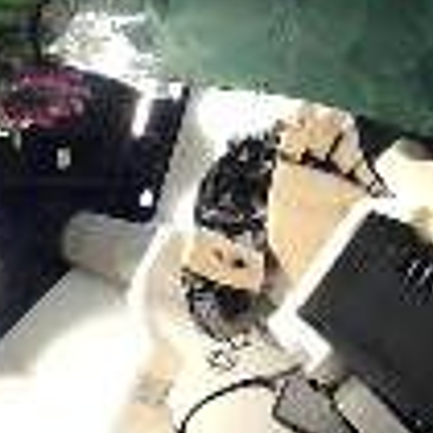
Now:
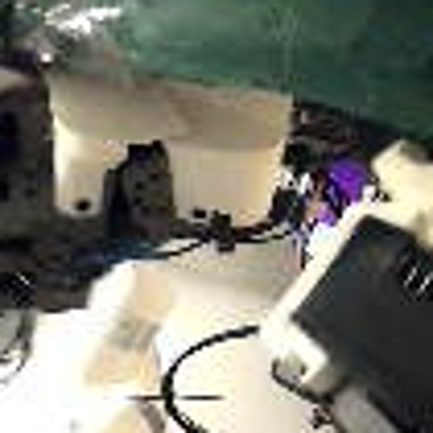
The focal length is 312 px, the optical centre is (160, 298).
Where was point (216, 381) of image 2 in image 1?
[223, 428]
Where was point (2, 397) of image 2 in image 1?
[8, 422]
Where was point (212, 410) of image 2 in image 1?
out of view
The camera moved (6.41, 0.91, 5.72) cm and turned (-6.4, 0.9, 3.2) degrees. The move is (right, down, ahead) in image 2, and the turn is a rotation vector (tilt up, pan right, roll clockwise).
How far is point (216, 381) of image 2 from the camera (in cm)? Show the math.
Same point in image 1: (223, 428)
Lens distortion: too large to triangulate
Depth by eye ≈ 221.6 cm
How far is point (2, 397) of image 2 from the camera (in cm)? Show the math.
Same point in image 1: (8, 422)
Lens distortion: too large to triangulate
Depth by eye ≈ 211.4 cm
